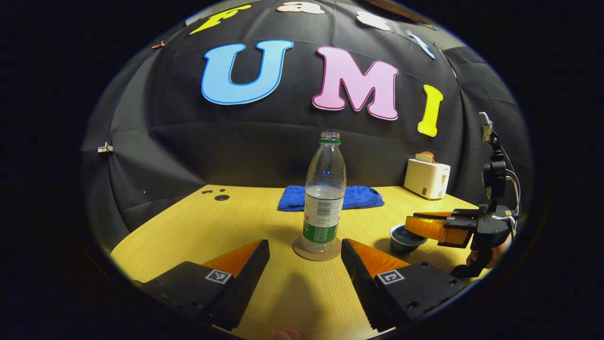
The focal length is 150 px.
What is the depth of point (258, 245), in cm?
13.0
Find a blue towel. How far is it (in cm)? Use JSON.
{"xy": [361, 197], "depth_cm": 47.5}
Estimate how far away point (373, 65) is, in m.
0.406
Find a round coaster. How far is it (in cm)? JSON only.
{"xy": [322, 256], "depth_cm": 23.0}
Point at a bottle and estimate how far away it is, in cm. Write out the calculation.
Location: (326, 177)
Endpoints: (305, 189), (343, 195)
Size in pixels = √((343 − 305)² + (195 − 189)²) = 38 px
Physical size ≈ 5.6 cm
Depth = focal length × physical size / size in pixels = 150 × 5.6 / 38 = 22.1 cm
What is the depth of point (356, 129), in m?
0.508
